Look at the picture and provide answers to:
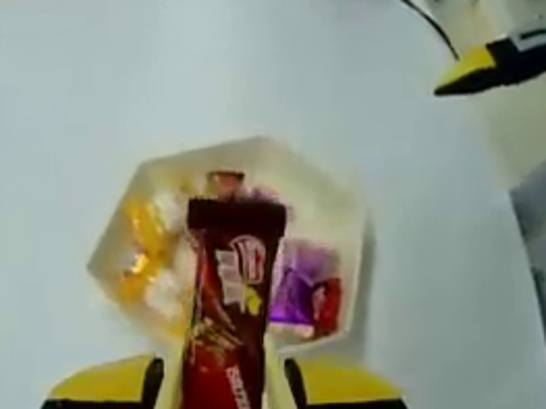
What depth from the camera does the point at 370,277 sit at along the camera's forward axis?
0.35 metres

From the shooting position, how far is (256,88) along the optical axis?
49.0cm

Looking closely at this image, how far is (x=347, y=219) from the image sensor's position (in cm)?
36.0

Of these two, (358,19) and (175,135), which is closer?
(175,135)

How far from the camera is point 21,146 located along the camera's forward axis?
0.43m

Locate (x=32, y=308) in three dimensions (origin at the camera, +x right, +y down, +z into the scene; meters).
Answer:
(-0.197, 0.090, 0.318)

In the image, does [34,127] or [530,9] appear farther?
[530,9]

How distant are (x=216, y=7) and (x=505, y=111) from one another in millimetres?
1551

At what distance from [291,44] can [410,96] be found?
171 mm

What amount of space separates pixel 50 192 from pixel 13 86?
0.22 metres

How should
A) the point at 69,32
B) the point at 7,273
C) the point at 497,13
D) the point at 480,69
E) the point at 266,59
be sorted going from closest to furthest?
the point at 480,69 → the point at 7,273 → the point at 266,59 → the point at 69,32 → the point at 497,13

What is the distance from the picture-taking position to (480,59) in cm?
26.5

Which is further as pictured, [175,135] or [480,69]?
[175,135]

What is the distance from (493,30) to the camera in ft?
6.67

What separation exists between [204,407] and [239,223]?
70 millimetres

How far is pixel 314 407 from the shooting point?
0.08 metres

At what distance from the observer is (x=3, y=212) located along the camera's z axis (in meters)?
0.38

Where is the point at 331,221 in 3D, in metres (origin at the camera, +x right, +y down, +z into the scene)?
(0.049, 0.014, 0.371)

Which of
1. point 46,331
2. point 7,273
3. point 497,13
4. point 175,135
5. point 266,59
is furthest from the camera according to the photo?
point 497,13

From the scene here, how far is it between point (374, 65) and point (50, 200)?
408 mm

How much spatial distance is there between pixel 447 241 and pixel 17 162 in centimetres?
43.9

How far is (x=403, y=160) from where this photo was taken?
426 millimetres

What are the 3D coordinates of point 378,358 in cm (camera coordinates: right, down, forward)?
(8.1, 11.4, 30.7)
